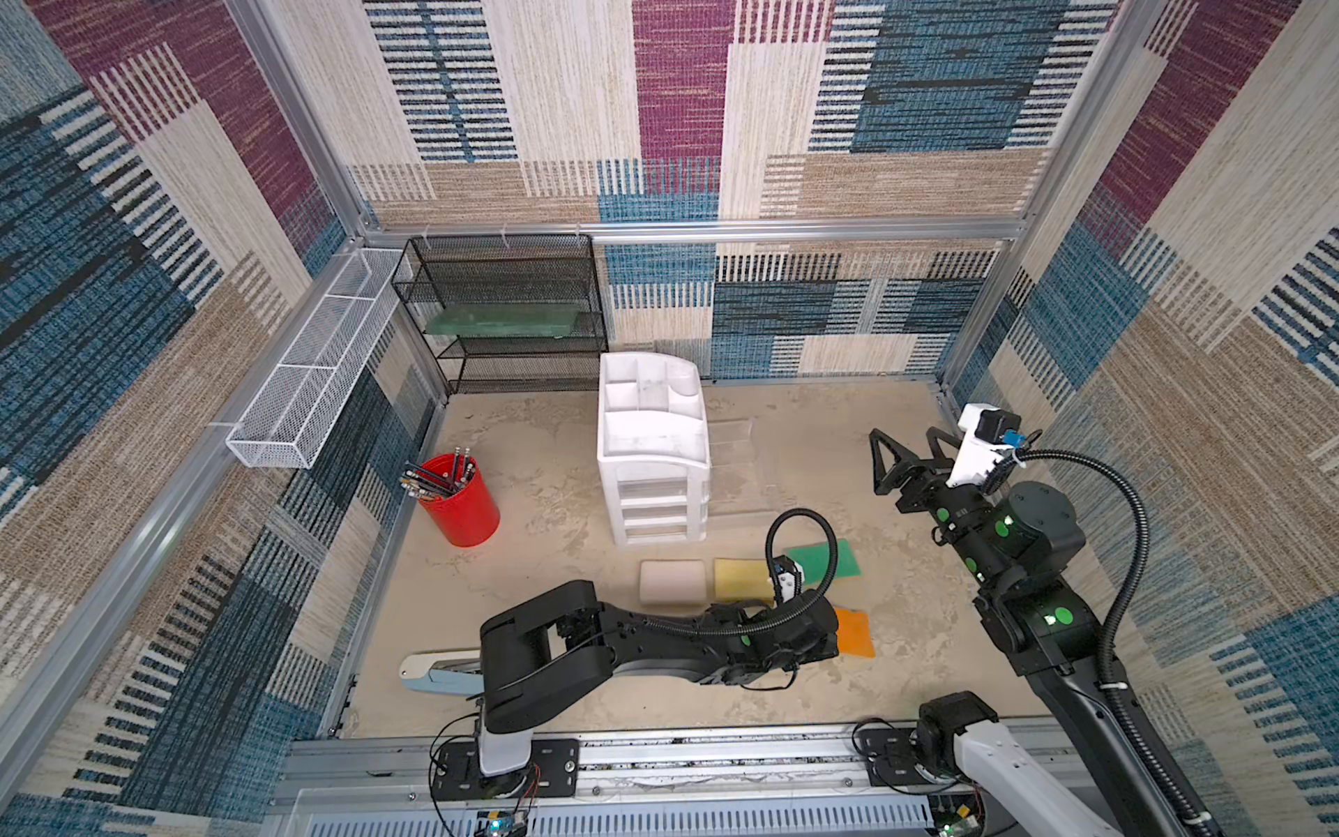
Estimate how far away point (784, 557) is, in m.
0.783
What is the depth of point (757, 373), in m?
1.266
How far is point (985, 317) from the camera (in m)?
1.115
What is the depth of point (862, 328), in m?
1.176
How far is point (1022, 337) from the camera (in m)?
1.012
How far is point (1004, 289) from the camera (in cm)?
105.5
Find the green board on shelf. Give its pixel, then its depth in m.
(558, 323), 0.951 m
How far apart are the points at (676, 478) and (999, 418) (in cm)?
45.0
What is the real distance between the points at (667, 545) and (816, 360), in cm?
57.7
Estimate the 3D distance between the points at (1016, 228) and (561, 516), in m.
0.998
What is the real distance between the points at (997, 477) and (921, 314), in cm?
69.0
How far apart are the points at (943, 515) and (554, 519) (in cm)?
68.5
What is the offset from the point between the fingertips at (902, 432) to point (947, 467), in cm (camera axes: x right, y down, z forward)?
1.0, 3.9, -9.3
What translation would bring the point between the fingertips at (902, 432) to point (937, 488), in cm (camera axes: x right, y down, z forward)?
0.4, 6.3, -8.2
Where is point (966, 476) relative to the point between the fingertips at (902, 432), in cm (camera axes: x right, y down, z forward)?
3.5, 5.0, -8.5
